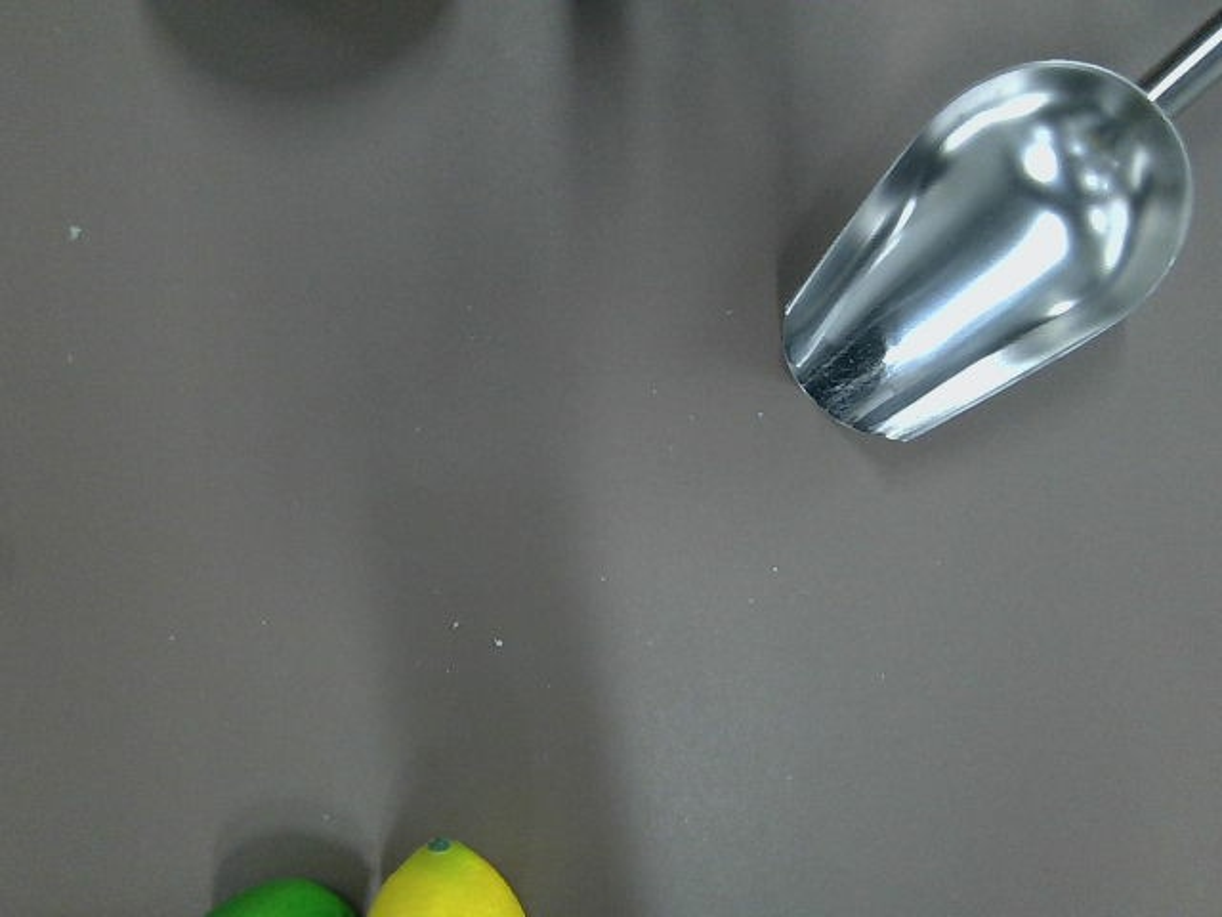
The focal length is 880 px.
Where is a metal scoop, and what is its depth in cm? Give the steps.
Pixel: (986, 249)
Edge pixels: (952, 100), (1089, 339)
Span in pixels = sqrt((1089 - 952)^2 + (339 - 100)^2) = 275 px
True span: about 10.0 cm
Distance from the camera = focal length * true span / span in pixels = 880 * 10.0 / 275 = 32.0 cm
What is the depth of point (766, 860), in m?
0.36
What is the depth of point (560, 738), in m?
0.37
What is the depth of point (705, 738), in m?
0.36
